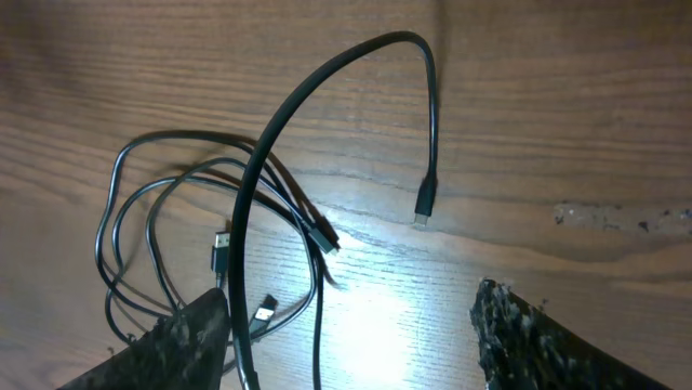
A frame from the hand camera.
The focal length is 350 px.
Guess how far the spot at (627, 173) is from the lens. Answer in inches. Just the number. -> 8.0
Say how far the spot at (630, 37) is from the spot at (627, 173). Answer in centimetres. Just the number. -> 7.5
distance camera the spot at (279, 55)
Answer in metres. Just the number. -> 0.232
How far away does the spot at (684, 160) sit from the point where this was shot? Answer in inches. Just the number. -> 7.7
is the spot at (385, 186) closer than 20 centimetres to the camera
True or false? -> False.
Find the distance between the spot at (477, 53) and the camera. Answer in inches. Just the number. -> 8.1
